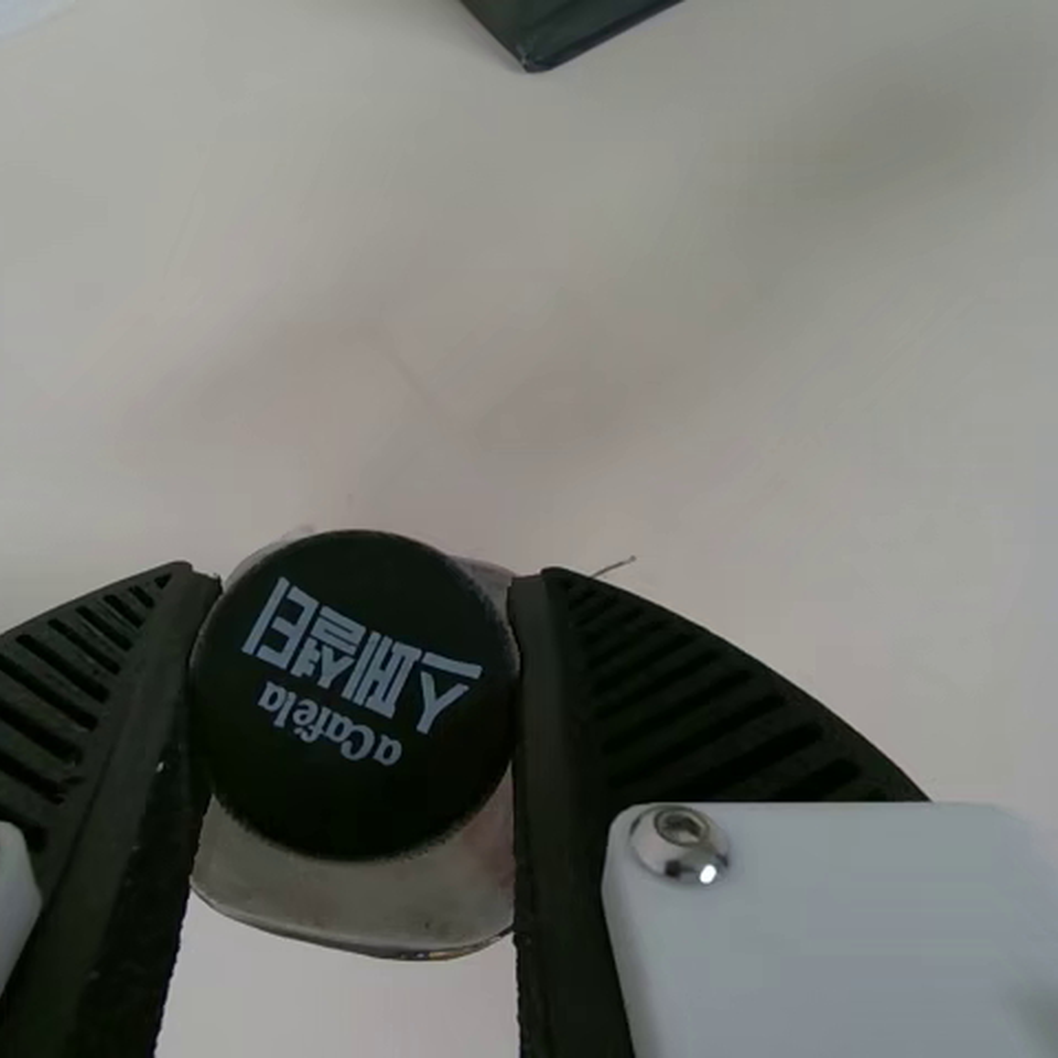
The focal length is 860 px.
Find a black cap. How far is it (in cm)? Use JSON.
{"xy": [351, 662], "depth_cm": 10.0}
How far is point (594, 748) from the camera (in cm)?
8.7
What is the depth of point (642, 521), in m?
0.287
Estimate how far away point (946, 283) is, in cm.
33.0
